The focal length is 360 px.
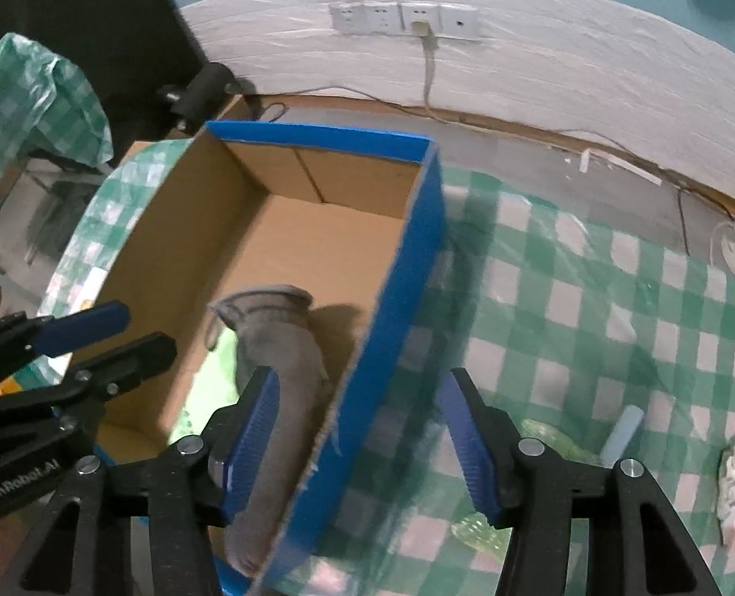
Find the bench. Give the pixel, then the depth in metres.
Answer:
(610, 328), 0.255 metres

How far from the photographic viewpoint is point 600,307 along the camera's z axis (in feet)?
0.86

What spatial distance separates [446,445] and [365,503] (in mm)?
74

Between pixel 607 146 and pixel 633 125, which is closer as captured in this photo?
pixel 633 125

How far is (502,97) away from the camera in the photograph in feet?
2.32

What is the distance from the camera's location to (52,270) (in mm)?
988

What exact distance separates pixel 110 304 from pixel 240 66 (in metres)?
1.04

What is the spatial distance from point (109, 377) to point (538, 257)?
30.0 centimetres

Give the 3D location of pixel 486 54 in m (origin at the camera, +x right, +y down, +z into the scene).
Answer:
(0.258, -0.514, 0.615)

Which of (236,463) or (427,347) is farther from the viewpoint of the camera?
(427,347)

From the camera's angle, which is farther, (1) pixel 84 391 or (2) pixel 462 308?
(2) pixel 462 308

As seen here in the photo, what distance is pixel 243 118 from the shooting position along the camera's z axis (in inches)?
38.05

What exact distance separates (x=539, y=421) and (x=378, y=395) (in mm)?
125

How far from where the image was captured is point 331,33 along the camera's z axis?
0.70 metres

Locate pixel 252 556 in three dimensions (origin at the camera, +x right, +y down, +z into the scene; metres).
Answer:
(-0.060, 0.138, 0.150)

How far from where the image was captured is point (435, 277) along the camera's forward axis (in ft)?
0.97

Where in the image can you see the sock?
(275, 358)

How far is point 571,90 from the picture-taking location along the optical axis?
597mm

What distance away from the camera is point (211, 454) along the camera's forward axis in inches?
2.96
